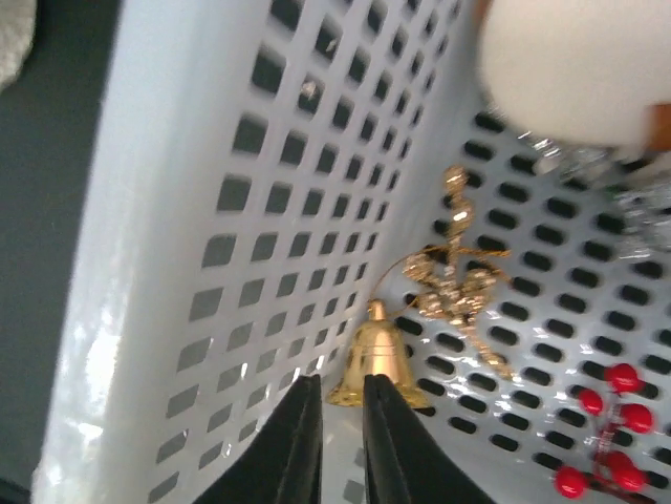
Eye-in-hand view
I'm wondering how far point (351, 295) is from point (511, 214). Use cm. 6 centimetres
what is distance of point (511, 214) to the camera
Use cm. 14 centimetres
Could you estimate how far point (351, 295) is from the camera, in cm? 14 centimetres
